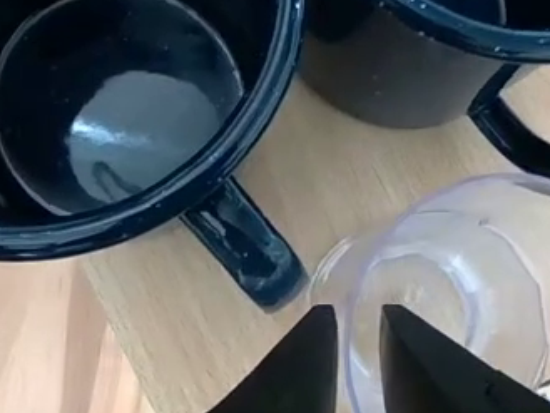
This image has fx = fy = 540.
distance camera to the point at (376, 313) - 18.8 cm
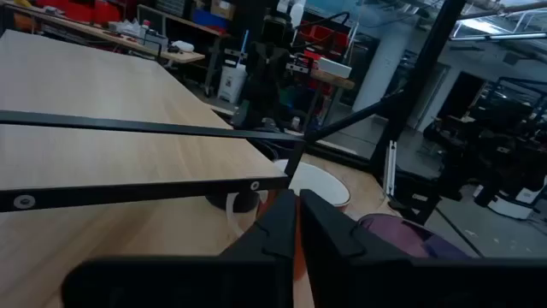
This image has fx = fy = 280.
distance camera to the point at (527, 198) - 349.1 cm
